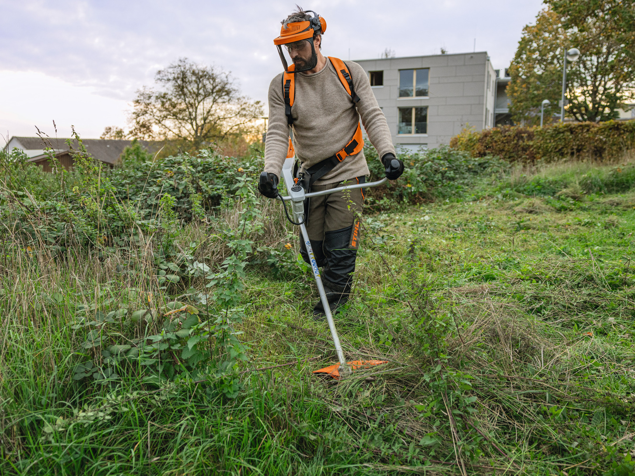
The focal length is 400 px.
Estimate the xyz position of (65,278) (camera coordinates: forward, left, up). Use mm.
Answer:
(2517, 1593, -254)

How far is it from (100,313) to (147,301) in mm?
233

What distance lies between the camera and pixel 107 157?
43.3m

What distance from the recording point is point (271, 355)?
230cm

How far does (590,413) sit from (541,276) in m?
1.67

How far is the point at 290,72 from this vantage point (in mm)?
2716

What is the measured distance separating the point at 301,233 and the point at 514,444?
1.72m

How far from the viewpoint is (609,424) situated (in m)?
1.75

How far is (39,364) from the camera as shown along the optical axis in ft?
5.69

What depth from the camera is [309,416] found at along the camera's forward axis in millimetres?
1719

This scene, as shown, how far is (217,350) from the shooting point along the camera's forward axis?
196 cm

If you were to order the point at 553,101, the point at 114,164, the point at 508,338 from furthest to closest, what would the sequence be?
the point at 553,101 > the point at 114,164 > the point at 508,338

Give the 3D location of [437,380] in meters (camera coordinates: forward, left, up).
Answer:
(1.71, -0.51, -0.60)

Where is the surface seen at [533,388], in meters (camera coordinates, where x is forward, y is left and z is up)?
(1.94, -1.03, -0.72)

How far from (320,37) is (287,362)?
6.84 feet

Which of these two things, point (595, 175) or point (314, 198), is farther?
point (595, 175)

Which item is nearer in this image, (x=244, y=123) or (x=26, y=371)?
(x=26, y=371)

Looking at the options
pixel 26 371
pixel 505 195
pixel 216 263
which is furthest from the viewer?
pixel 505 195

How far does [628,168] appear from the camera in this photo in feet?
26.4

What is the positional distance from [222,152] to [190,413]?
6.42 metres

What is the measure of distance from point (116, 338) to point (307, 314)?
139cm

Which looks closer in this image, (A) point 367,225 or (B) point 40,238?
(B) point 40,238

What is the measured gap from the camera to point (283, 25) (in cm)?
252
